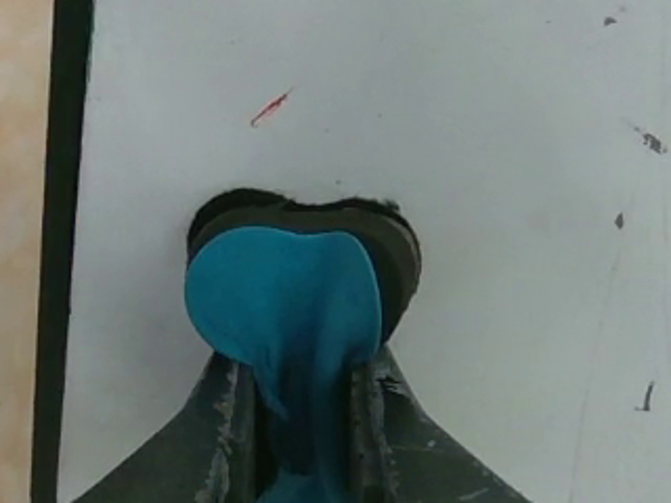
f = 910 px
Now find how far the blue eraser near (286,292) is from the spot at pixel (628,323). 6 cm
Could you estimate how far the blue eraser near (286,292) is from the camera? 13 cm
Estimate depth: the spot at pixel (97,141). 14 cm
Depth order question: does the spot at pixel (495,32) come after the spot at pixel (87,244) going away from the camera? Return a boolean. false
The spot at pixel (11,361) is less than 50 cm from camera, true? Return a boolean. true
